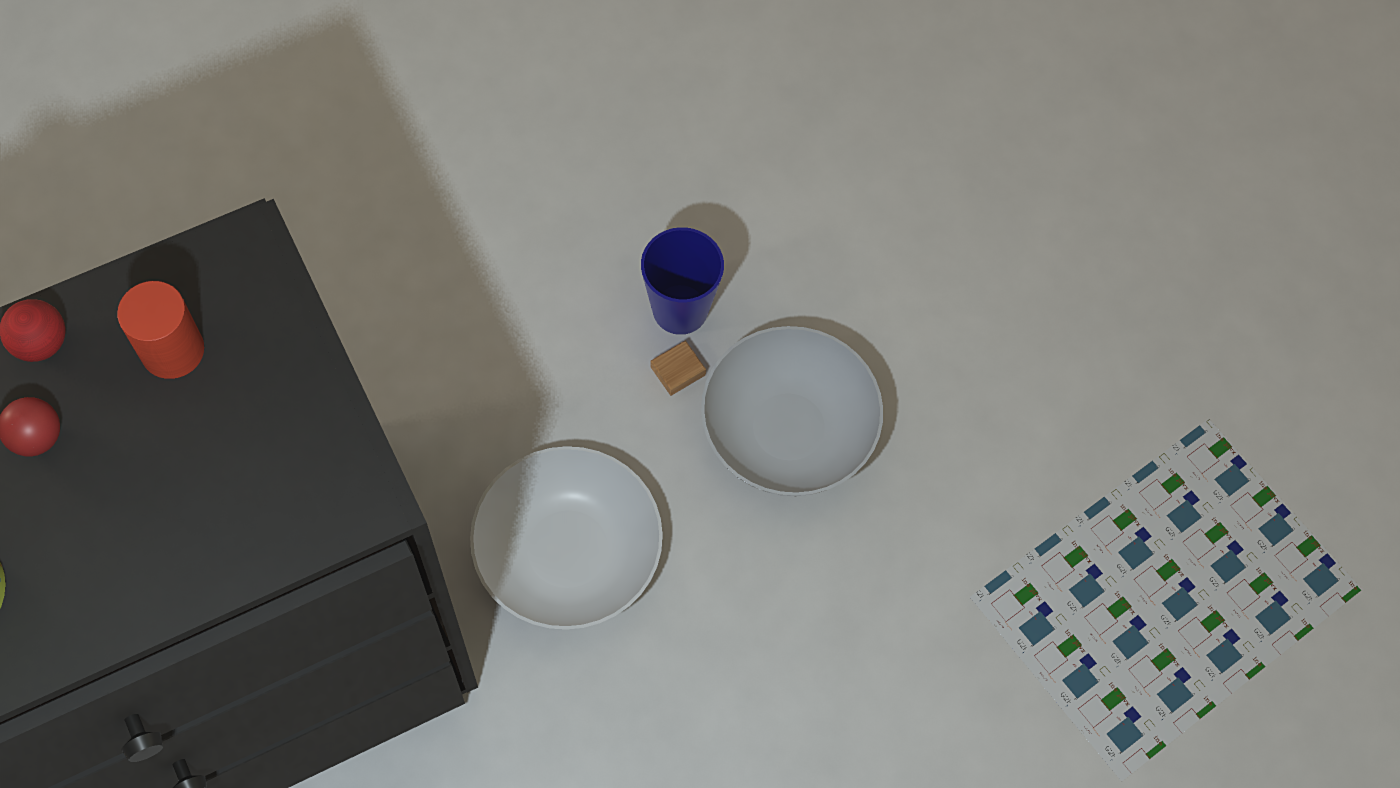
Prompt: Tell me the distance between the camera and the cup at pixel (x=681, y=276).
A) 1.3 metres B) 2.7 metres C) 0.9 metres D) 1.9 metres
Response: D

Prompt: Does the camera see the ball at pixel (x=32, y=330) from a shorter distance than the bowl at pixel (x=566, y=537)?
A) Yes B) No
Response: A

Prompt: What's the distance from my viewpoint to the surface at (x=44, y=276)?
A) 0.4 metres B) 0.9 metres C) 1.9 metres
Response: C

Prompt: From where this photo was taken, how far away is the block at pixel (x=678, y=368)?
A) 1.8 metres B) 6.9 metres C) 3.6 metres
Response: A

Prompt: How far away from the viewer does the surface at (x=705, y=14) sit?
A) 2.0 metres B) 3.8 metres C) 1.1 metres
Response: A

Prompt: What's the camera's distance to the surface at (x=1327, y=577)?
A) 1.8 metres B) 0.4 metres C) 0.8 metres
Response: A

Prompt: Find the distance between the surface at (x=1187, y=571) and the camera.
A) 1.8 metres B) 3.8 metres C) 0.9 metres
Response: A

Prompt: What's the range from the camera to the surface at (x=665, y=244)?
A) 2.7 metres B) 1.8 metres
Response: B

